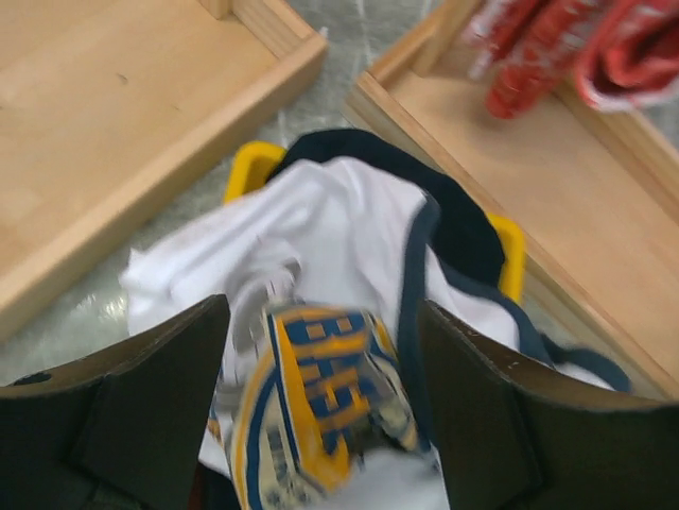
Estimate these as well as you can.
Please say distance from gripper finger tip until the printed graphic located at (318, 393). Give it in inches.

2.1 inches

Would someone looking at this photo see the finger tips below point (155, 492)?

no

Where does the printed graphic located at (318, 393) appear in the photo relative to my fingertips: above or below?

below

